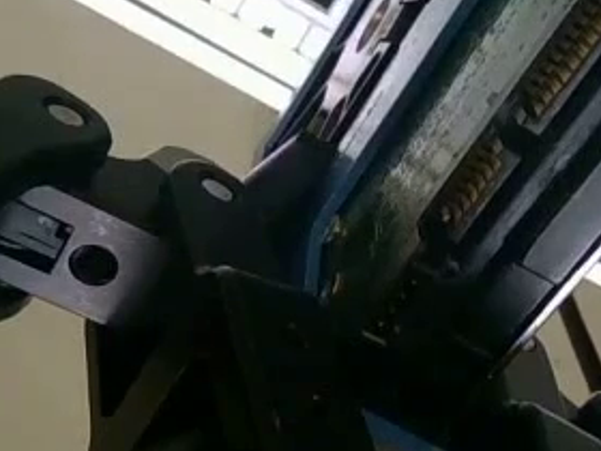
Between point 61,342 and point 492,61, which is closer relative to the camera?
point 492,61

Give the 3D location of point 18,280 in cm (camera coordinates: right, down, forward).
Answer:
(-3.5, 0.7, 10.5)

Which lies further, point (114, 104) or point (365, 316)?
point (114, 104)

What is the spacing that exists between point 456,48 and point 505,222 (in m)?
0.031

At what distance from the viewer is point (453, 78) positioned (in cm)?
12.1

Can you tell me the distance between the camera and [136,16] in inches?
19.27

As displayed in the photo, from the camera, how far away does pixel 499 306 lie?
110 mm

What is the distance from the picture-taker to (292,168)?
5.77 inches

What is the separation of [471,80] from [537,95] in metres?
0.014

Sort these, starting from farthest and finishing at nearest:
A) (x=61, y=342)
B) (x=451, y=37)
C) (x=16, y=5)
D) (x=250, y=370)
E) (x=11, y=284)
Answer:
(x=61, y=342) → (x=16, y=5) → (x=451, y=37) → (x=11, y=284) → (x=250, y=370)

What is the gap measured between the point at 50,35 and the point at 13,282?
130.3 centimetres

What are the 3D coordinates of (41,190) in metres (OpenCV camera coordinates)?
(-0.031, -0.004, 0.104)

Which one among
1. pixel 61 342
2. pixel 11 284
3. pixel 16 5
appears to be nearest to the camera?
pixel 11 284

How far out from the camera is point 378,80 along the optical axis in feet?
0.492

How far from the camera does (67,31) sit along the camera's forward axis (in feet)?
4.327

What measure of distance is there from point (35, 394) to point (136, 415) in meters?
1.674

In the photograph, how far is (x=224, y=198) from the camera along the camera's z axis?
120 millimetres

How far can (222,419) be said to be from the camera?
0.085 meters

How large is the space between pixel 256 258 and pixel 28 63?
4.375 feet

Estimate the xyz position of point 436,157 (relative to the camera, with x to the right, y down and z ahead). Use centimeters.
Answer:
(1.8, -0.9, 11.5)

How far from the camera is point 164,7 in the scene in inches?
19.18

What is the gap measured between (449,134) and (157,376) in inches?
1.97

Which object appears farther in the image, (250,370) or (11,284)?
(11,284)
